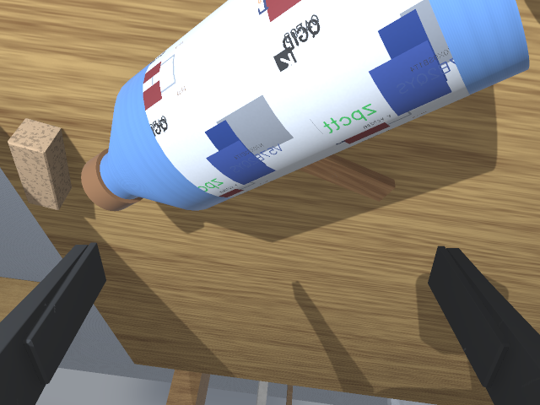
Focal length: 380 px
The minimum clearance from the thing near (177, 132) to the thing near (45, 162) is 3.0 cm.
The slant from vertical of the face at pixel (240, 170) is 79 degrees.
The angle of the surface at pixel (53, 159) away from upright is 0 degrees.
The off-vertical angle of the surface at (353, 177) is 90 degrees.
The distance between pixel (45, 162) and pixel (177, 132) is 12.1 cm.
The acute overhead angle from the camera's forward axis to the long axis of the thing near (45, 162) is 12 degrees.
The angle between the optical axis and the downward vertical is 52 degrees.
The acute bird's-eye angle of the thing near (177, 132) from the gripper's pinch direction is 38 degrees.
